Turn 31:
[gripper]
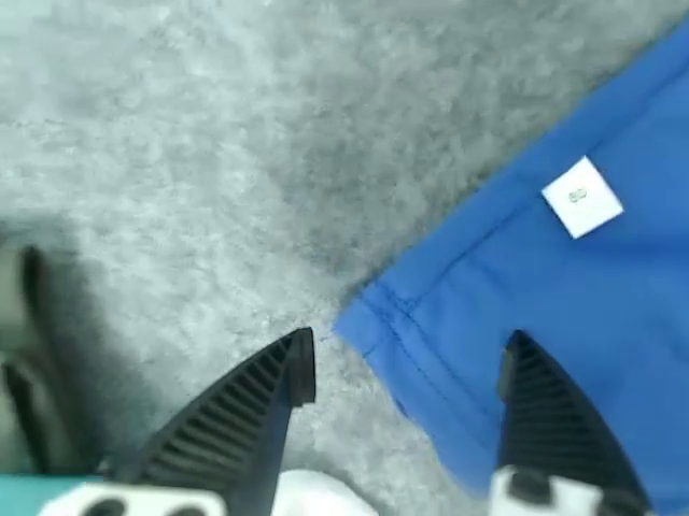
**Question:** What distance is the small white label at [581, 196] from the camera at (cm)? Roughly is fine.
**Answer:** 13 centimetres.

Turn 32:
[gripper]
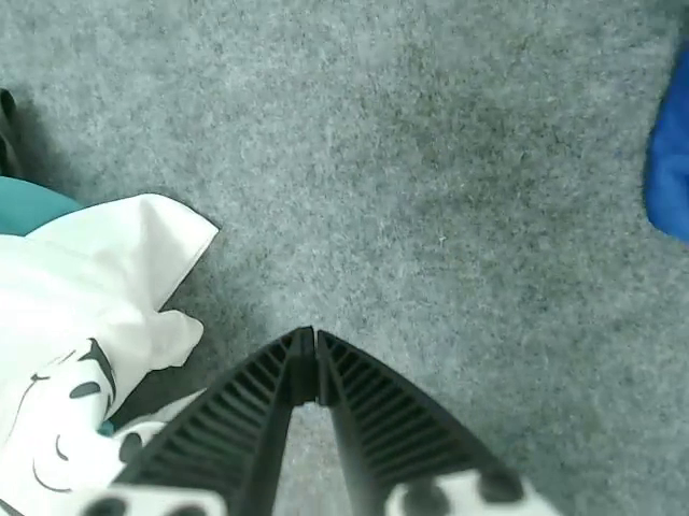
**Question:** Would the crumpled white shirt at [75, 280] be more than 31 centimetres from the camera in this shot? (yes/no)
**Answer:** No.

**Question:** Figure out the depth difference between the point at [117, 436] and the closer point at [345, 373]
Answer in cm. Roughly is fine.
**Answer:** 5 centimetres.

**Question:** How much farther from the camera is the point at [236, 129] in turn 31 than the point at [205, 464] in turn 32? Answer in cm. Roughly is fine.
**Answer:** 5 centimetres.

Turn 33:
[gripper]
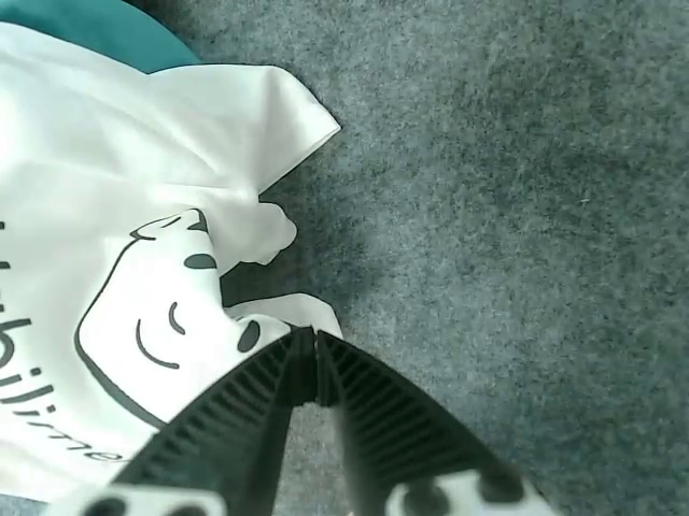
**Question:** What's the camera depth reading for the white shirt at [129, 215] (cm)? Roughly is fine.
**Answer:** 18 centimetres.

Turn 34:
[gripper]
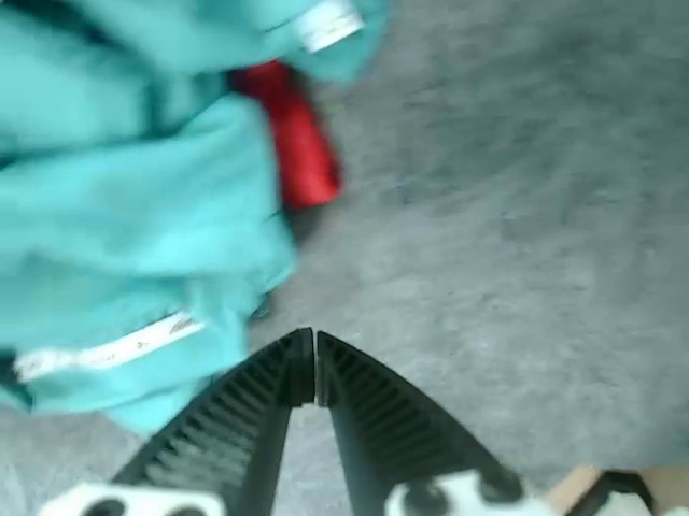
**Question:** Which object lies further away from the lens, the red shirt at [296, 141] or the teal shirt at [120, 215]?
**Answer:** The red shirt.

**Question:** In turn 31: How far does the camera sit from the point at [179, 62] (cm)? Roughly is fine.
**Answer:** 13 centimetres.

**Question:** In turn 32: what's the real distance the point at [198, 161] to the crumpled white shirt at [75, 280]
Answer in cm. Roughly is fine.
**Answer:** 9 centimetres.

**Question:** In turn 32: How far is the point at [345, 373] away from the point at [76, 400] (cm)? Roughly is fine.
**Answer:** 12 centimetres.

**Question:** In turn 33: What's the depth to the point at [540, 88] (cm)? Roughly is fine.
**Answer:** 23 centimetres.

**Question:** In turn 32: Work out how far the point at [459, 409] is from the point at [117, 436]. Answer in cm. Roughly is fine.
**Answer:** 17 centimetres.

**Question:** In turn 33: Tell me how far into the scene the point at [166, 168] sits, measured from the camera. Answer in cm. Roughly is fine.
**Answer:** 17 centimetres.

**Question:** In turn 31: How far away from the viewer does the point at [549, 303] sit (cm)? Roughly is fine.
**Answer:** 13 centimetres.

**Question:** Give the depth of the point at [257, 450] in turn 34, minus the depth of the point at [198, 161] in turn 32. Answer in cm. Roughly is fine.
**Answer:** -18 centimetres.

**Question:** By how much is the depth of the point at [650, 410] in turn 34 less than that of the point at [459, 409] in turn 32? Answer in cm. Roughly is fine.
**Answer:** 7 centimetres.

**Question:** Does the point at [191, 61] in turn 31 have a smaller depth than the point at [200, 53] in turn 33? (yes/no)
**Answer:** Yes.

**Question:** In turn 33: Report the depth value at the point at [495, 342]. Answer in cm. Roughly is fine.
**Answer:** 24 centimetres.

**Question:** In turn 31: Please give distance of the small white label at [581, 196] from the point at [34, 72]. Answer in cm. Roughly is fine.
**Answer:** 15 centimetres.

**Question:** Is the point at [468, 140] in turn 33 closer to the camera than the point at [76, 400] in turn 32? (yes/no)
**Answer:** No.

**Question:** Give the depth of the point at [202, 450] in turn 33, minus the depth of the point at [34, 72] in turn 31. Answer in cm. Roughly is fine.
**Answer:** -5 centimetres.

